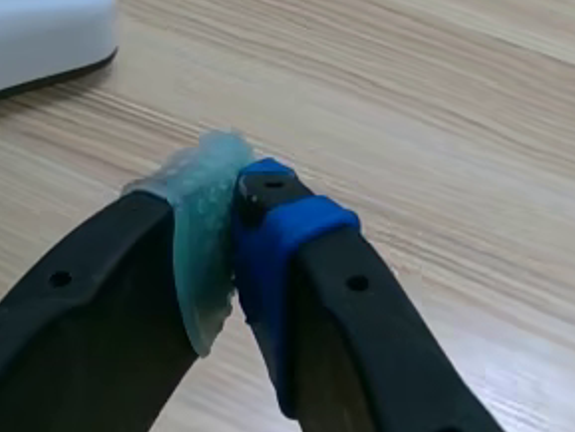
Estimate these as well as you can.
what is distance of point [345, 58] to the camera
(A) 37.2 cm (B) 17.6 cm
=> A
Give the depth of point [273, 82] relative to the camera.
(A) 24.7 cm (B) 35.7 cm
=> B
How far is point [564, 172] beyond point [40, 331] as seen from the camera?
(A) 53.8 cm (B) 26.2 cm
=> B
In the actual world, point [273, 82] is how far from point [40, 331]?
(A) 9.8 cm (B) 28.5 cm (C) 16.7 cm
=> B
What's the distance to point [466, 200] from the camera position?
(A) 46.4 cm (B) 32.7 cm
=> B
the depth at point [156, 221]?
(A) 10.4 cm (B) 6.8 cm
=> A
